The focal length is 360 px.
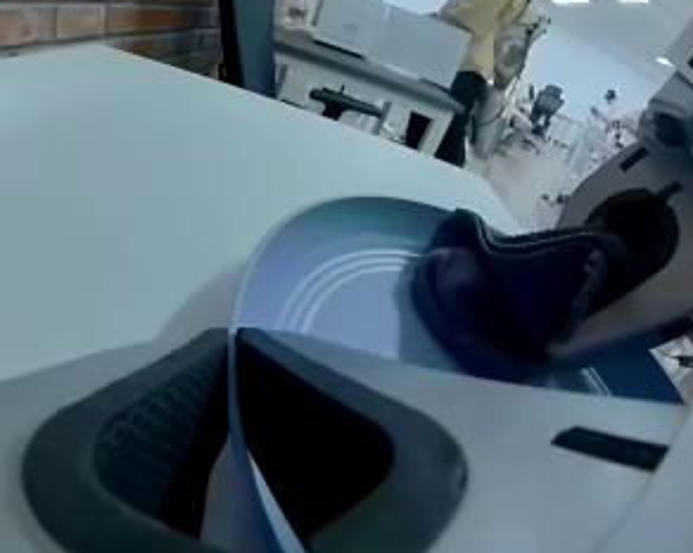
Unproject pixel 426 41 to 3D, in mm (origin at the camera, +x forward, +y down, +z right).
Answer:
(1263, -889, 370)

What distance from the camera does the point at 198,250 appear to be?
0.19 metres

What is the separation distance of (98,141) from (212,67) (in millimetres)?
863

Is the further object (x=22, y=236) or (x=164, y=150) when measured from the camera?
(x=164, y=150)

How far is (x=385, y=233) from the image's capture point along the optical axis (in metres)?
0.22

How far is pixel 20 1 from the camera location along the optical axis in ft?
0.66

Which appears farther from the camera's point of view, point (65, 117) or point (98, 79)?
point (98, 79)

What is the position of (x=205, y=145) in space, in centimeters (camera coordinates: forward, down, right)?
(27.3, -10.8, -11.7)

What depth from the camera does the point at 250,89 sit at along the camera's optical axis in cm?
64.2

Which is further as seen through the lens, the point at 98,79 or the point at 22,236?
the point at 98,79

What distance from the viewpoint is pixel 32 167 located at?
0.532ft

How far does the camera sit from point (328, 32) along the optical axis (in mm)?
1266

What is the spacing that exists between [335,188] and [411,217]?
10.6 cm

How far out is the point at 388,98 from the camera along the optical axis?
43.82 inches

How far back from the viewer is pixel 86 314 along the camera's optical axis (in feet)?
0.43

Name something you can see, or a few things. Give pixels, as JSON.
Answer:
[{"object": "cloth", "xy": [504, 288]}]

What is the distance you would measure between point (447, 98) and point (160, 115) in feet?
3.68
